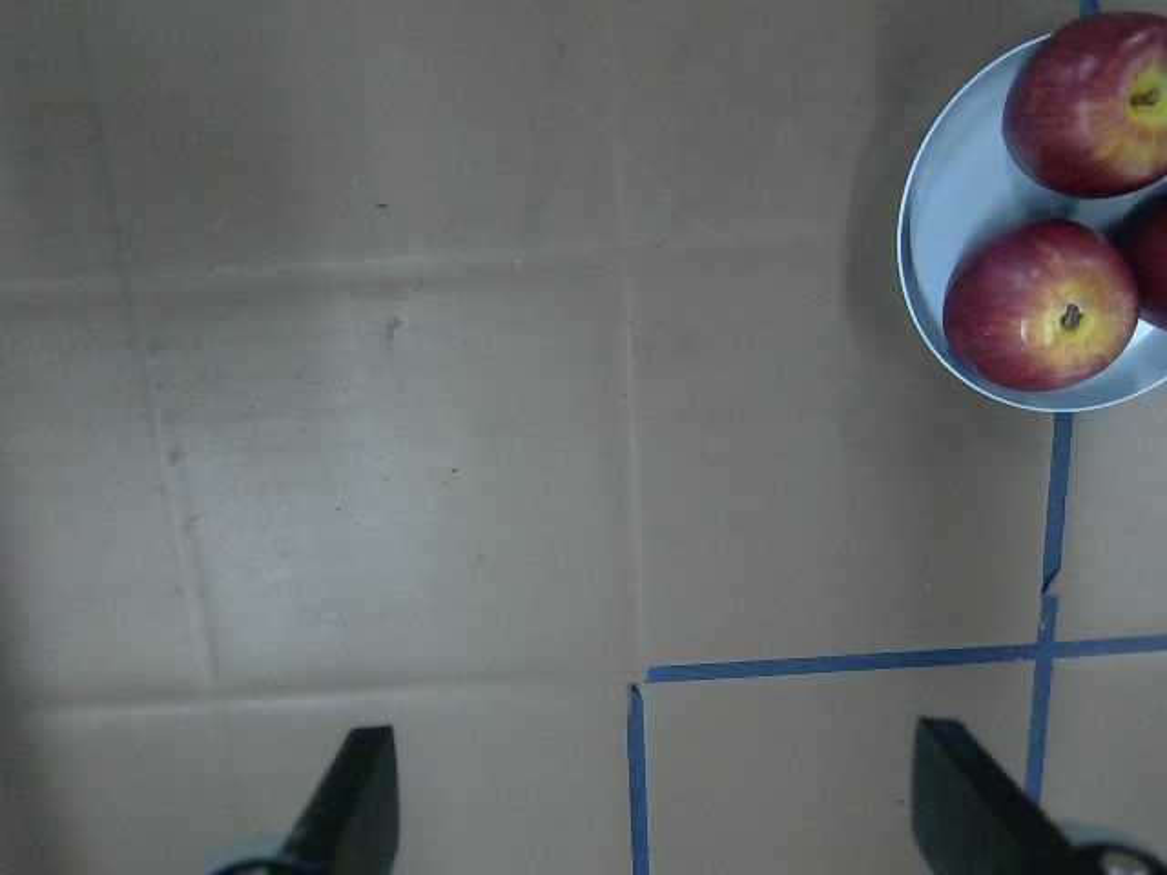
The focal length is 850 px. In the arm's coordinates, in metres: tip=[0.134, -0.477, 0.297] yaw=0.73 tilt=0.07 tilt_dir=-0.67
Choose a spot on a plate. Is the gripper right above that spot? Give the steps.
Plate: at (967, 192)
Spot straight below the gripper: (607, 454)
Gap right in the picture ≈ 0.180 m
Gap up in the picture ≈ 0.130 m
Picture right, in the arm's axes = (cos(yaw), sin(yaw)) = (cos(0.73), sin(0.73)) = (0.745, 0.667)
Picture up, in the arm's axes = (-sin(yaw), cos(yaw)) = (-0.667, 0.745)
Move = gap right × picture right + gap up × picture up = 0.180 × (0.745, 0.667) + 0.130 × (-0.667, 0.745) = (0.047, 0.217) m
New position = tip + move = (0.134, -0.477) + (0.047, 0.217) = (0.181, -0.260) m
Length of the move = √(0.047² + 0.217²) = 0.222 m
Lined up (within 0.02 m)? 0.222 ≥ 0.02, so no
